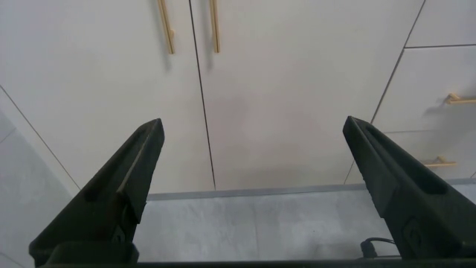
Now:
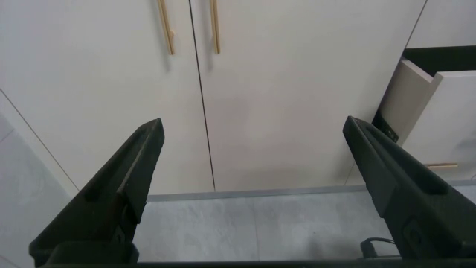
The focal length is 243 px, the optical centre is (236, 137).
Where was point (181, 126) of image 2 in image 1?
[182, 126]
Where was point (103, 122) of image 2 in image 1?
[104, 121]
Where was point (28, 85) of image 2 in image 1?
[29, 85]
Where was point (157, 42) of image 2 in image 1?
[157, 41]
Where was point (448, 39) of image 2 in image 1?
[447, 38]
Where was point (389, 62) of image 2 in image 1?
[388, 62]
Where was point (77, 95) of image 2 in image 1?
[78, 95]
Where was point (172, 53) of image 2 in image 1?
[172, 52]
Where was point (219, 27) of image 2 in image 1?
[218, 26]
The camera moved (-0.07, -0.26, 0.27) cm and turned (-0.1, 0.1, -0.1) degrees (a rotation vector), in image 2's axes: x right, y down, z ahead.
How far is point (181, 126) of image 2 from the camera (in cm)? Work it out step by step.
Match in image 1: (182, 126)
Lens distortion: small
Without the rotation = (182, 126) rotated by (0.1, -0.1, 0.1) degrees = (182, 125)
Shift in x = 182 − 181 = 1 px, too small to triangulate
Estimated depth ≈ 55.7 cm
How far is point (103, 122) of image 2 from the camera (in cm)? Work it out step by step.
Match in image 1: (104, 121)
Lens distortion: small
Without the rotation = (104, 121) rotated by (0.1, -0.1, 0.1) degrees = (103, 120)
Shift in y = 120 − 122 = -2 px, too small to triangulate
Estimated depth ≈ 53.7 cm
